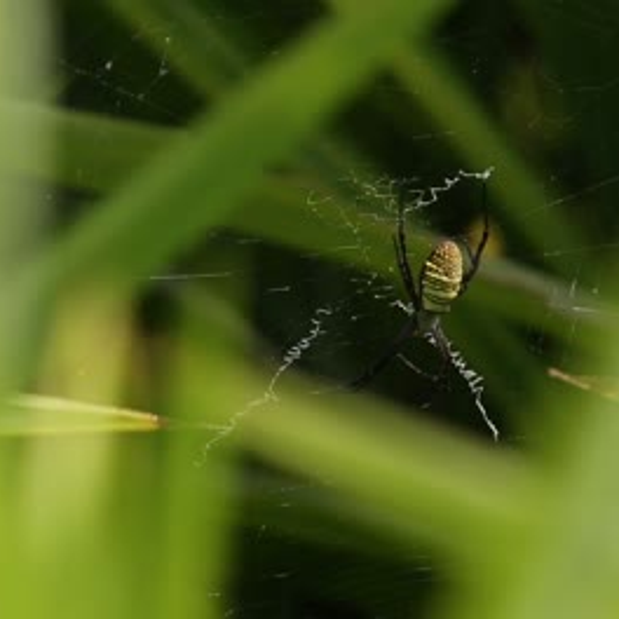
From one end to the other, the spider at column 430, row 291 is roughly 1.8 in.
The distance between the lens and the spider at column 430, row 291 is 17.9 in.
